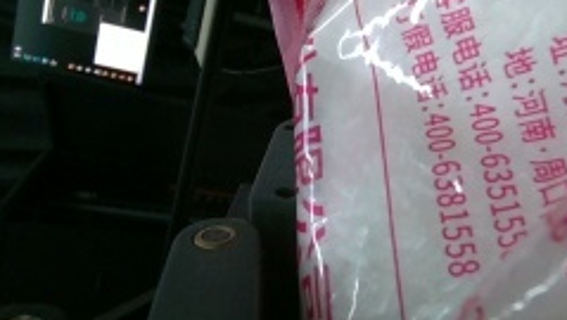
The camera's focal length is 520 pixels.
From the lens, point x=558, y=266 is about 6.0 cm away.
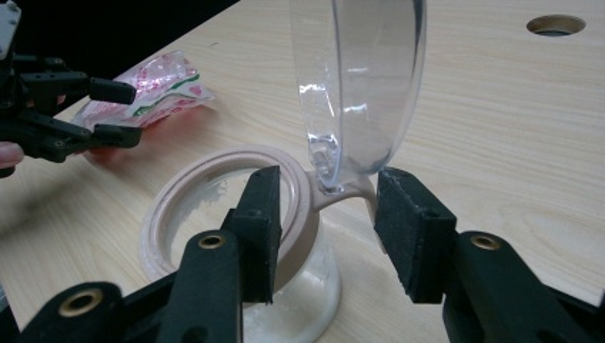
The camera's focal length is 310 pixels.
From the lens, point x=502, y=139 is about 24.0 cm away.
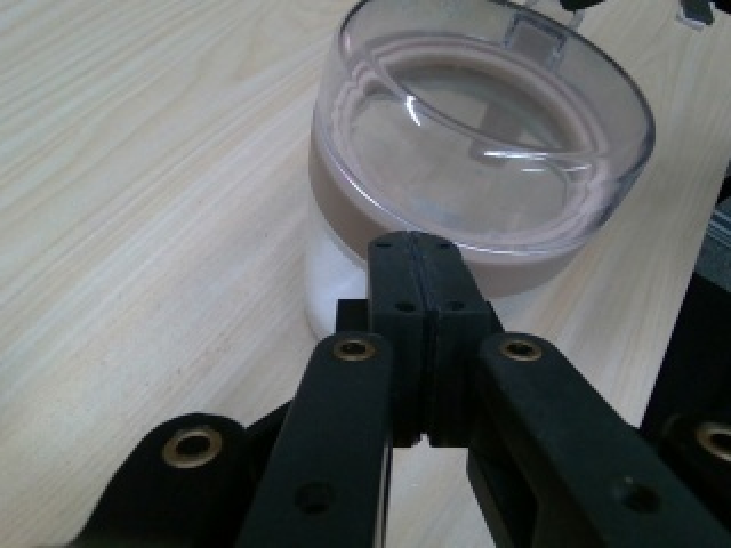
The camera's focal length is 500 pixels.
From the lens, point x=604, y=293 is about 22.4 cm away.
